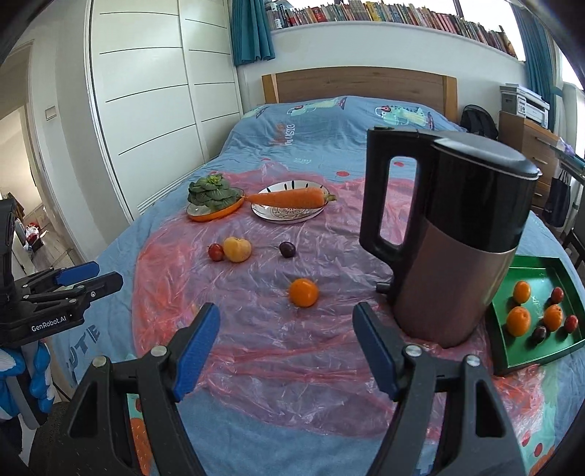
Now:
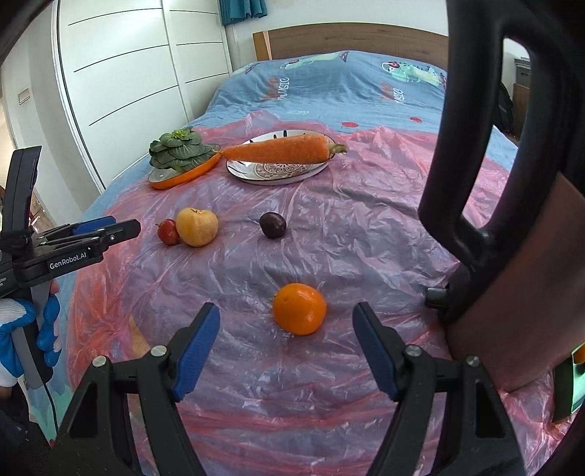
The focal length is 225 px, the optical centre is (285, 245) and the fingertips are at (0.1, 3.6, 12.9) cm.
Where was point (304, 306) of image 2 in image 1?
[306, 289]
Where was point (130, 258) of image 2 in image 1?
[188, 268]
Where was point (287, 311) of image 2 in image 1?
[297, 292]
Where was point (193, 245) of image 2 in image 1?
[235, 261]
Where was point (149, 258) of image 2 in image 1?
[202, 268]
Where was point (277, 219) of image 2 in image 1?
[290, 246]
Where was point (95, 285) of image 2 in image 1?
[159, 284]
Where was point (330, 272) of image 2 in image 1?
[321, 275]
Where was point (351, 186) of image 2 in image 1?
[336, 225]
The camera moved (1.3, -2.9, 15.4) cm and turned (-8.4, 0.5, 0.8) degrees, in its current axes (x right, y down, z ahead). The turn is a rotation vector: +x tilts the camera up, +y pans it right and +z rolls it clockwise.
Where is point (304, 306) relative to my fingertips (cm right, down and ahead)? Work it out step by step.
In image 1: (306, 289)
Lens distortion: small
Corrected for the turn = (306, 289) rotated by (8.4, -0.5, -0.8) degrees = (304, 255)
Disparity in y = 255 − 306 = -51 px
Pixels from centre = 255 − 245 = 10 px
Depth = (focal length × move down − pixels from centre × move ahead) ÷ disparity = (225 × (-2.9) − 10 × 15.4) ÷ (-51) = (-652.5 − 154) ÷ (-51) = -806.5 ÷ (-51) = 15.8 cm
Right of the camera = (x − centre x) × depth ÷ focal length = (304 − 285) × 15.8 ÷ 225 = 1.3 cm
Down from the camera = (y − centre y) × depth ÷ focal length = (306 − 245) × 15.8 ÷ 225 = 4.3 cm
From the fingertips = (right, down, depth) − fingertips = (1.3, 4.3, 15.8) − (0.1, 3.6, 12.9) = (1.2, 0.7, 2.9) cm
Between the fingers? no
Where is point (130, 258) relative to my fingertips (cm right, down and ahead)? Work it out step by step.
In image 1: (188, 268)
Lens distortion: too large to triangulate
Depth ≈ 23.9 cm
Right of the camera ≈ -20.0 cm
Down from the camera ≈ 1.6 cm
From the fingertips = (right, down, depth) − fingertips = (-20.0, 1.6, 23.9) − (0.1, 3.6, 12.9) = (-20.1, -2.0, 11.0) cm
Between the fingers? no
